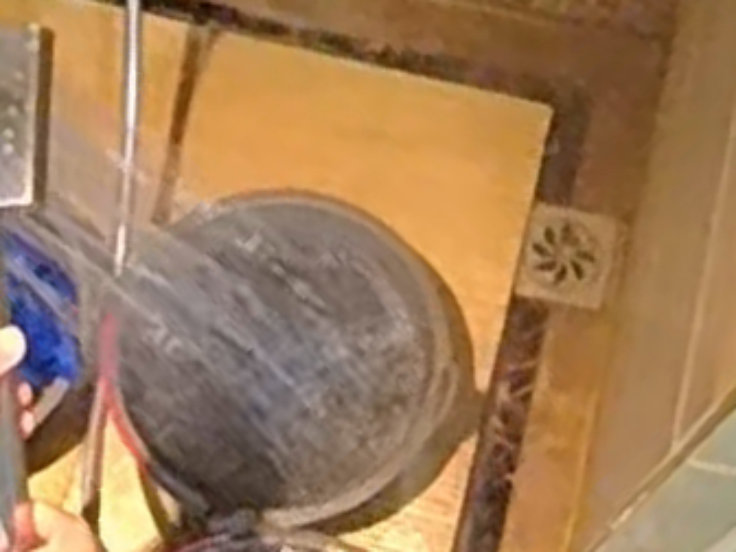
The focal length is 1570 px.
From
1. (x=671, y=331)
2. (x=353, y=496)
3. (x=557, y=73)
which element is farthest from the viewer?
(x=557, y=73)

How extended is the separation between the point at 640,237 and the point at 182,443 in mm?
504

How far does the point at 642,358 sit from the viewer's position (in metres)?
1.452

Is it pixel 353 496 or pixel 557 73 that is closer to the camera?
pixel 353 496

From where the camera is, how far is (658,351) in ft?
4.724

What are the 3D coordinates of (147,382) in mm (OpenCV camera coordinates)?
(-180, 87, 1288)

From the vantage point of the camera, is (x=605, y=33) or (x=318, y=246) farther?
(x=605, y=33)

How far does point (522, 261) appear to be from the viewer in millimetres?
1534

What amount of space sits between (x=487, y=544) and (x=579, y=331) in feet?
0.727

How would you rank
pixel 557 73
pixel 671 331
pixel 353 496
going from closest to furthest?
pixel 353 496, pixel 671 331, pixel 557 73

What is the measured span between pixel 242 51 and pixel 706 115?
0.458 meters

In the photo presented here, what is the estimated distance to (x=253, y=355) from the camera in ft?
4.331

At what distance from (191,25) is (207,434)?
0.479 meters

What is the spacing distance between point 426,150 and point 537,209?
12.4 cm

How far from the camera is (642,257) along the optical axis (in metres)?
1.502

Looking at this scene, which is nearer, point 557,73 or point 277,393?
point 277,393

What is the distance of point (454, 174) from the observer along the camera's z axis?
152.0 cm

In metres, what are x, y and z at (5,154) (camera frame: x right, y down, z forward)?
(-0.154, -0.051, 0.662)

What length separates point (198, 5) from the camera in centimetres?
159.6

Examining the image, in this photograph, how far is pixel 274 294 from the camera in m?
1.342

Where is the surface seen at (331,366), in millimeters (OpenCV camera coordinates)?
(-31, 77, 1329)

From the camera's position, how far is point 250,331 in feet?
4.356

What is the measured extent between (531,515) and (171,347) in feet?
1.270
